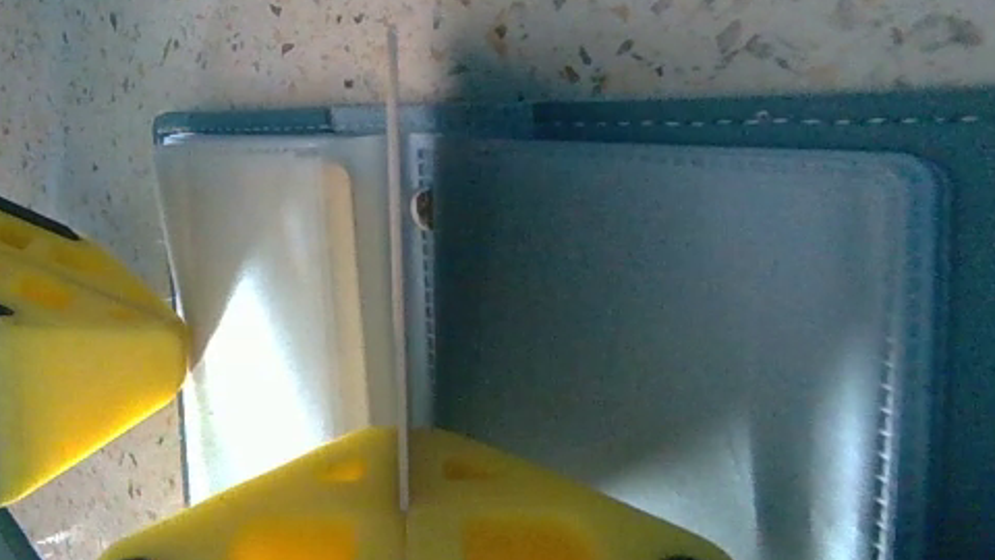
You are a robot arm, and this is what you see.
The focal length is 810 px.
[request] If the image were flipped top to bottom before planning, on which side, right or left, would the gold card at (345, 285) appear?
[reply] left
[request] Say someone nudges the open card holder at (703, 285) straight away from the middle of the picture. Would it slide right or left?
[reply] right
